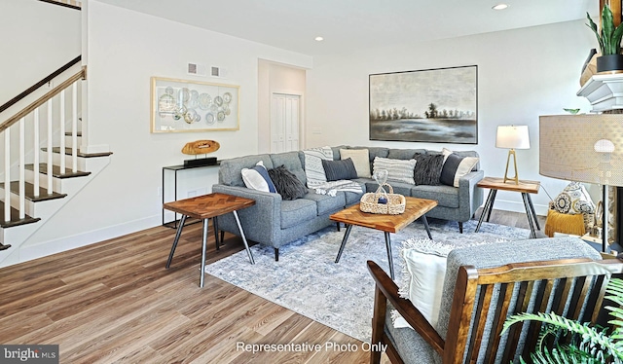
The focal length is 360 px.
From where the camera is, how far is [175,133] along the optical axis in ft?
15.5

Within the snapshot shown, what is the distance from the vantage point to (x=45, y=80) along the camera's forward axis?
4324 millimetres

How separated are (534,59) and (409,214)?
133 inches

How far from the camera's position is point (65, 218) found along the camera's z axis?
3738 mm

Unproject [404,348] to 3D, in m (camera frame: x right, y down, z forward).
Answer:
(0.35, 0.62, 1.35)

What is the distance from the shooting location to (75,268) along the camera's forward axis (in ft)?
10.7

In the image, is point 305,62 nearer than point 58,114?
No

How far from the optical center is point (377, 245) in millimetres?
3762

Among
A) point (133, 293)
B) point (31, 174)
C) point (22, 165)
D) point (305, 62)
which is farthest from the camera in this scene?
point (305, 62)

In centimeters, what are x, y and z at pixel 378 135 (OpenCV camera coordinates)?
(119, -83, 643)

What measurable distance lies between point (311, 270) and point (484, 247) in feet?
7.27

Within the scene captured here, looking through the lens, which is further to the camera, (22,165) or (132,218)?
(132,218)

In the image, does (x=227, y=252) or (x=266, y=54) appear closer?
(x=227, y=252)

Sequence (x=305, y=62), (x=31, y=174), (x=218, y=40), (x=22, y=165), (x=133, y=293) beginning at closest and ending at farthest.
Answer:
(x=133, y=293) → (x=22, y=165) → (x=31, y=174) → (x=218, y=40) → (x=305, y=62)

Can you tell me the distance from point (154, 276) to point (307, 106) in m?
5.06

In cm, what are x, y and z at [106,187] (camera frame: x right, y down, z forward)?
(-232, 6, 407)

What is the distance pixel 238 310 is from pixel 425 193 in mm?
2807

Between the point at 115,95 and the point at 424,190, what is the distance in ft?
12.4

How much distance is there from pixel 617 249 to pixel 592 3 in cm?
348

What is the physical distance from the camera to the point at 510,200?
5.32 metres

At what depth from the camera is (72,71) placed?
466 centimetres

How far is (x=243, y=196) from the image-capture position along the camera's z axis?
11.4ft

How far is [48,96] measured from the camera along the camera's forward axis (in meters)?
3.50
